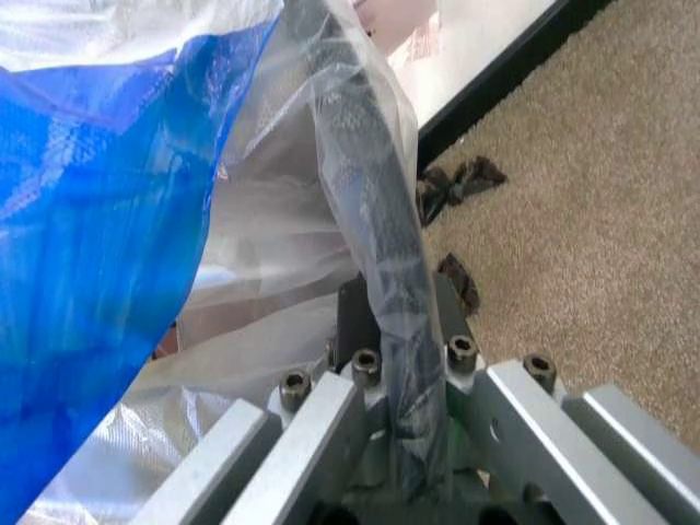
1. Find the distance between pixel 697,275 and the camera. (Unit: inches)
Close to 12.3 inches.
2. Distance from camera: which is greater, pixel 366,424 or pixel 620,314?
I'd go with pixel 620,314.
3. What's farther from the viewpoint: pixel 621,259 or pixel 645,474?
Pixel 621,259, by depth.
